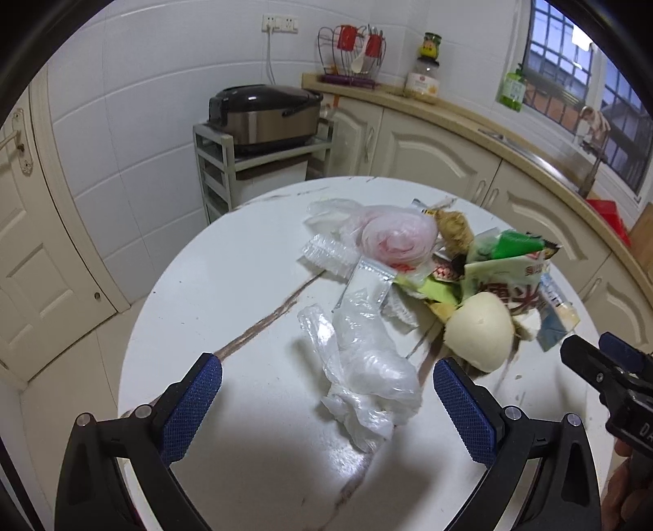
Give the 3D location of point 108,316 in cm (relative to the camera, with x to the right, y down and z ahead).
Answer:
(-103.7, 13.2, 90.4)

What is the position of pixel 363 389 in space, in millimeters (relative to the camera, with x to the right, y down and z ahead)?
(23, 64, 158)

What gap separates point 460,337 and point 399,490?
0.13 metres

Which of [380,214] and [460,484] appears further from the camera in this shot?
[380,214]

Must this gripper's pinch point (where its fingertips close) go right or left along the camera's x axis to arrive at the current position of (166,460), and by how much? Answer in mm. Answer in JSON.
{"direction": "left", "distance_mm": 51}

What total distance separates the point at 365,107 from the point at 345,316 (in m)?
0.92

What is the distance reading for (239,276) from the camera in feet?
0.83

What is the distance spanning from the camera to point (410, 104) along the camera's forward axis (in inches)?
26.40

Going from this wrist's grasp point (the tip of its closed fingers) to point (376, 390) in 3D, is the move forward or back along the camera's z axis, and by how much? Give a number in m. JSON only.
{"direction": "forward", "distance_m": 0.025}

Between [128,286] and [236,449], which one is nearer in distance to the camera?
[236,449]

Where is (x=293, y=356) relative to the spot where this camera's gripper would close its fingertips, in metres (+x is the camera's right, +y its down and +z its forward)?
(-0.027, 0.019, 0.072)

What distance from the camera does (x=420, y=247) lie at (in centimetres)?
23.1

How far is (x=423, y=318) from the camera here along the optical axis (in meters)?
0.24

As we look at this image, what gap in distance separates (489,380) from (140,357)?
1.041 feet

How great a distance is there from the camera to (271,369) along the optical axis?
0.19 metres

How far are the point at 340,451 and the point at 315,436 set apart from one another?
2.1 cm

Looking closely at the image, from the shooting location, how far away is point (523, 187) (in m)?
0.55

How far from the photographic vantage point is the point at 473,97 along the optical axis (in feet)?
2.85

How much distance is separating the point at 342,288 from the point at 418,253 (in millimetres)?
82

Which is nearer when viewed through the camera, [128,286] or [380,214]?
[380,214]

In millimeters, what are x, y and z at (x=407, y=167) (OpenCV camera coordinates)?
(281, -422, 814)

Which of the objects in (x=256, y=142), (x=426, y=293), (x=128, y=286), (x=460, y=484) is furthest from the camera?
(x=128, y=286)

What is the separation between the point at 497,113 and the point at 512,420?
1.39 metres

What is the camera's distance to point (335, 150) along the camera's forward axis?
3.281 ft

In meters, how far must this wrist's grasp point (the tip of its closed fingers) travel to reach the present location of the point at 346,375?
0.04

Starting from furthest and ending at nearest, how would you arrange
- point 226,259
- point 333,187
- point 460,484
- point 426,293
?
point 333,187 → point 226,259 → point 426,293 → point 460,484

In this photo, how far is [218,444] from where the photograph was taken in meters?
0.15
